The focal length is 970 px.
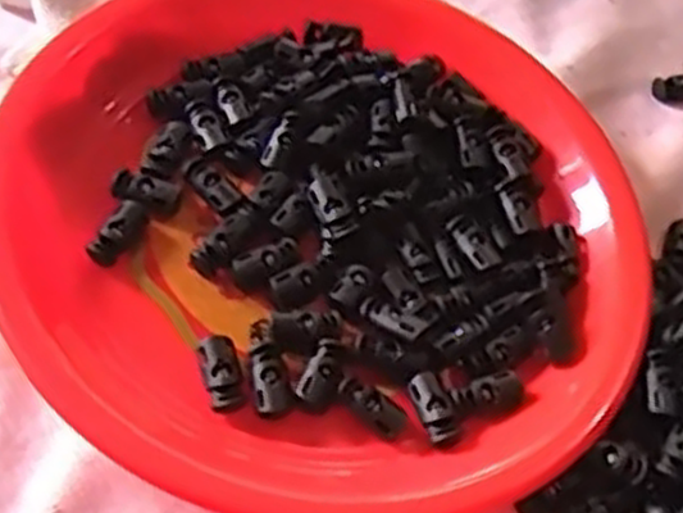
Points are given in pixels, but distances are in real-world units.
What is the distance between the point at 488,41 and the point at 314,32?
0.080 metres

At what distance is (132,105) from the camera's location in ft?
1.355

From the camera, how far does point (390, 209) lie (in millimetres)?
396

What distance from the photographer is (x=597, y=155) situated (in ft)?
1.417

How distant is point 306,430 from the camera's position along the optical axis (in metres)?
0.351

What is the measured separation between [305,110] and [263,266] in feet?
0.239

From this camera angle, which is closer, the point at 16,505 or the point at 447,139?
the point at 16,505

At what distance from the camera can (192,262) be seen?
1.231 ft

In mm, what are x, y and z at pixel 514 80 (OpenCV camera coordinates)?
(78, -80, 444)

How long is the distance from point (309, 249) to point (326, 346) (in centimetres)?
4.2

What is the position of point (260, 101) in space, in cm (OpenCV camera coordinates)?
(-3.4, -6.6, 41.0)

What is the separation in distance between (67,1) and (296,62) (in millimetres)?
109

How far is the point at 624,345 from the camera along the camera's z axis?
0.379m

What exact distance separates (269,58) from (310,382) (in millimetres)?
153

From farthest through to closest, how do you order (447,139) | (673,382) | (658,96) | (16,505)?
(658,96)
(447,139)
(673,382)
(16,505)

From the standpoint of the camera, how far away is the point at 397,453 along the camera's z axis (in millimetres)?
353

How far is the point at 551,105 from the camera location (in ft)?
1.445

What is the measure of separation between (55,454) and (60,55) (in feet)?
0.542

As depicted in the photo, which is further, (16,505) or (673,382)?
(673,382)

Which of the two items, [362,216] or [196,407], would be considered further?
[362,216]

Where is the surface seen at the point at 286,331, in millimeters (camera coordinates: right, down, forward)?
(-21, 28, 362)

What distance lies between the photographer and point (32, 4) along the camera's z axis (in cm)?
44.8

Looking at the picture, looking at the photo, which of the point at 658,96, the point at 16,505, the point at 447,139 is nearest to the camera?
the point at 16,505
